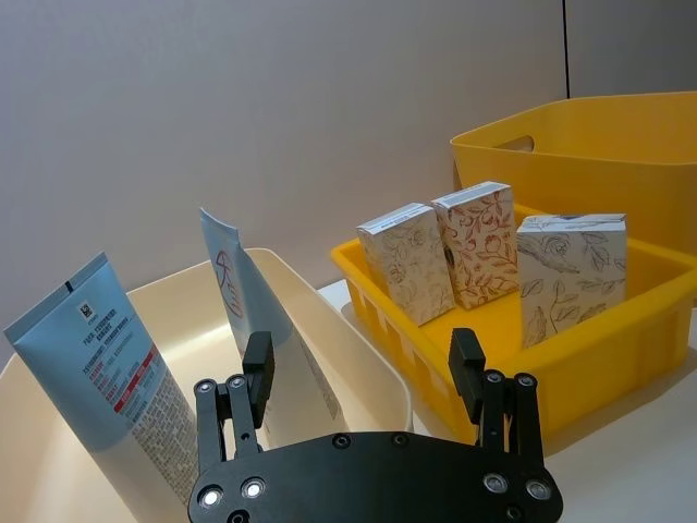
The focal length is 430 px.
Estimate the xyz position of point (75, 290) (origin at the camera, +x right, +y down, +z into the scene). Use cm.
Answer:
(-12.0, 1.2, 18.8)

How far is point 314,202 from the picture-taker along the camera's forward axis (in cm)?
48.6

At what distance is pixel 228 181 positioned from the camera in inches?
17.53

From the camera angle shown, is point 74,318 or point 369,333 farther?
point 369,333

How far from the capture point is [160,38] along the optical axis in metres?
0.385

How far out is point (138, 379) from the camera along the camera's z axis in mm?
201

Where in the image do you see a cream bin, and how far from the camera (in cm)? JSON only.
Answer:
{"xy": [366, 359], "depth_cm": 26.2}

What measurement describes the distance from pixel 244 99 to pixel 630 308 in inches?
14.68

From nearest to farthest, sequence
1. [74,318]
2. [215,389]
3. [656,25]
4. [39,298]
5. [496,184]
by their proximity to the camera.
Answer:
1. [215,389]
2. [74,318]
3. [496,184]
4. [39,298]
5. [656,25]

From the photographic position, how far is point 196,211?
1.456ft

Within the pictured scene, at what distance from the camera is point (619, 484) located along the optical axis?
0.225 meters

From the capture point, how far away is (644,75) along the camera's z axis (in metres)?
0.601

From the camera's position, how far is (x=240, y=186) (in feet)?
1.480

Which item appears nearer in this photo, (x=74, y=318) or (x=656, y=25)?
(x=74, y=318)

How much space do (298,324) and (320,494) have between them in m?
0.323

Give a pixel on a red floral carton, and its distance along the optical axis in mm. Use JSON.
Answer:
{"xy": [478, 245], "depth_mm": 370}

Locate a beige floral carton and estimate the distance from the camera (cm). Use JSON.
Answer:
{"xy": [406, 263], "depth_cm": 36.3}

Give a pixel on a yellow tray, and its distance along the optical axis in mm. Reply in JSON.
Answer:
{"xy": [612, 347], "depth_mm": 236}

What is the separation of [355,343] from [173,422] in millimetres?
115

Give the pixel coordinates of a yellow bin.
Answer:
[611, 155]

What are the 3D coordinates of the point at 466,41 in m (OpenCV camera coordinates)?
(0.137, -0.255, 0.490)

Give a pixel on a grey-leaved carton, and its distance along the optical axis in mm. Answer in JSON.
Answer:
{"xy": [569, 274], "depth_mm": 274}

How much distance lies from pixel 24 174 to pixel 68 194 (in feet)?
0.118
